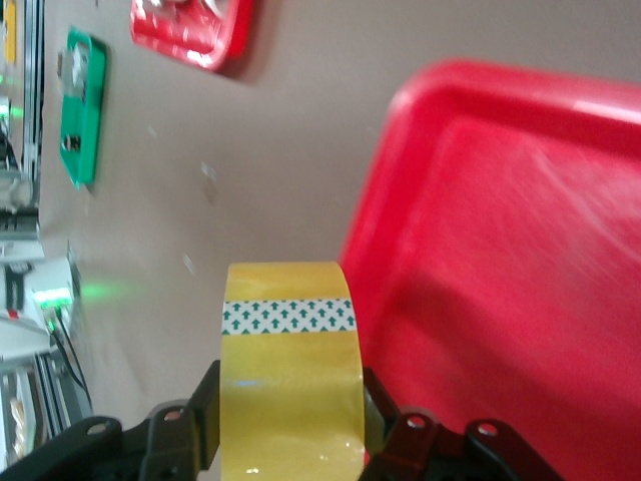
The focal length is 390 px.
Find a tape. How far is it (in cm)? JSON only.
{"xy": [289, 371], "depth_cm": 13.2}
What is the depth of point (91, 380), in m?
0.953
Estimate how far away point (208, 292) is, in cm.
47.9
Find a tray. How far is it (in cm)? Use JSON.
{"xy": [521, 301], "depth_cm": 20.8}
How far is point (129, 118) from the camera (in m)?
0.689
